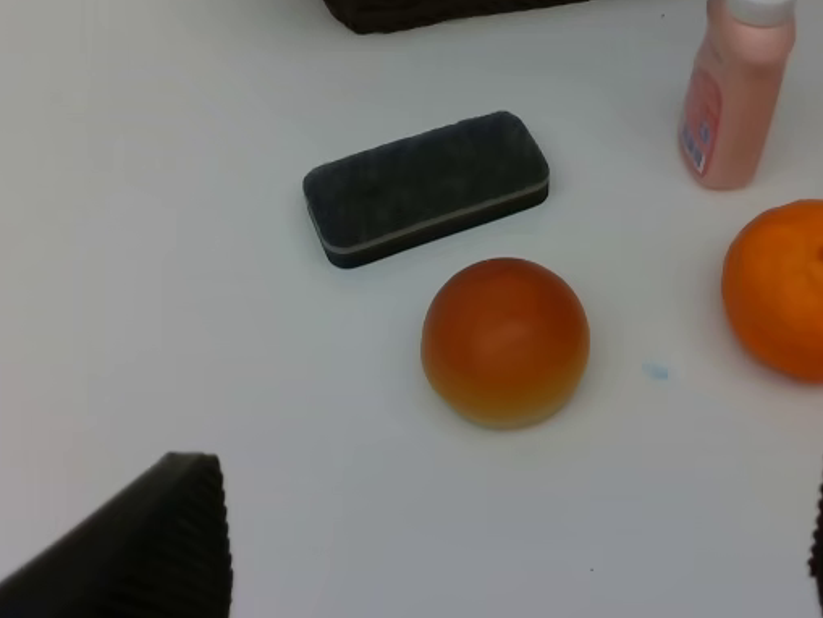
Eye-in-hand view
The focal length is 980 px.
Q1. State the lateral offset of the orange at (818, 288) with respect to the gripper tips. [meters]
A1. Around 0.11 meters right.

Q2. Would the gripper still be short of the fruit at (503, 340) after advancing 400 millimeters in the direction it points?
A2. nope

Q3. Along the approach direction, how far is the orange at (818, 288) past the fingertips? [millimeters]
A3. About 213 millimeters.

